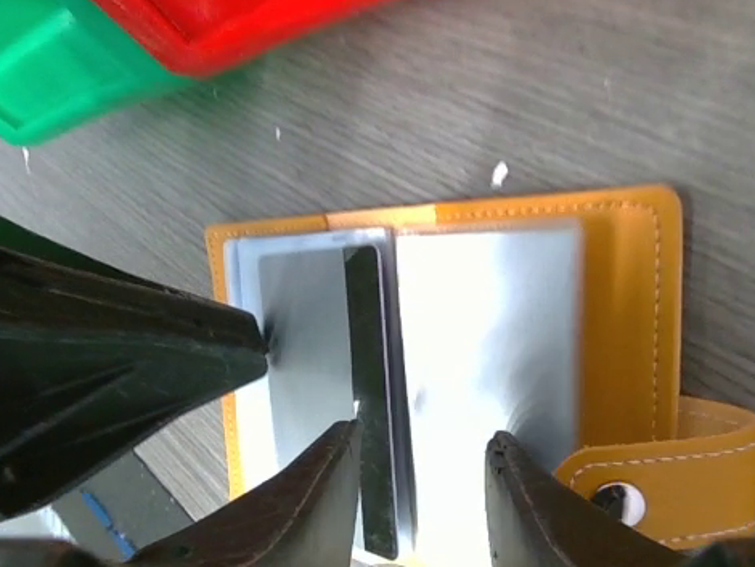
L/R of the red bin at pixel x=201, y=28 w.r.t. gripper: Left
forward gripper travel left to the red bin: 68 mm
